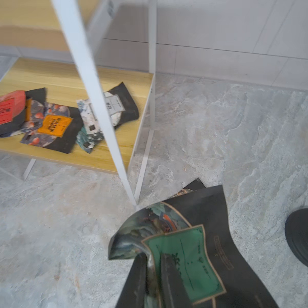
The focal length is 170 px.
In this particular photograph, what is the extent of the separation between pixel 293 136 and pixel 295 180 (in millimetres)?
119

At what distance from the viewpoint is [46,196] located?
403mm

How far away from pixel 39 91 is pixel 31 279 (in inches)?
13.34

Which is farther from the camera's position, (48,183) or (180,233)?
(48,183)

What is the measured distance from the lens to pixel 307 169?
410 millimetres

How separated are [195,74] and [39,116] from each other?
1.536 feet

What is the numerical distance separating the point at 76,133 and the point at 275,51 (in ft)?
1.780

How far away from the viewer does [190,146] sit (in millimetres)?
451

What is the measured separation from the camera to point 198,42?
19.87 inches

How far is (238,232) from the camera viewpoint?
35.0cm

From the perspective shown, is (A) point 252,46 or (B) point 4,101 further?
(A) point 252,46

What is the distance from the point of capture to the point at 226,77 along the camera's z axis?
56.2cm

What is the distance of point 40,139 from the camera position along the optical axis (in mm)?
275

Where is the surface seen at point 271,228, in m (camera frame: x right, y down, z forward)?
(0.243, 0.143, 0.351)

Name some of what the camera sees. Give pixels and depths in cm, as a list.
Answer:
- green-labelled tea bag (188, 256): 9.9 cm

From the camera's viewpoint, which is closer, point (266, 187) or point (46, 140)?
point (46, 140)

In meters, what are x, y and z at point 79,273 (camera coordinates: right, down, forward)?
(-0.147, 0.220, 0.326)

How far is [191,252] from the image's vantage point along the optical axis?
0.100 metres
